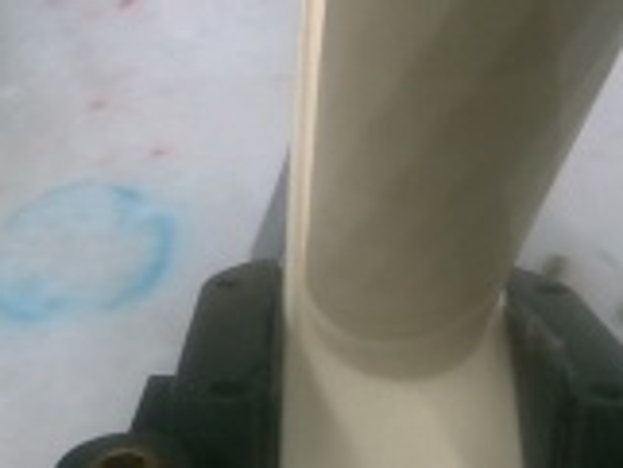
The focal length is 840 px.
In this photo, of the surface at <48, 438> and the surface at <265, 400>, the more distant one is the surface at <48, 438>.
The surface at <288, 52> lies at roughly 25 centimetres from the camera.
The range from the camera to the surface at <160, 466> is 7 centimetres.
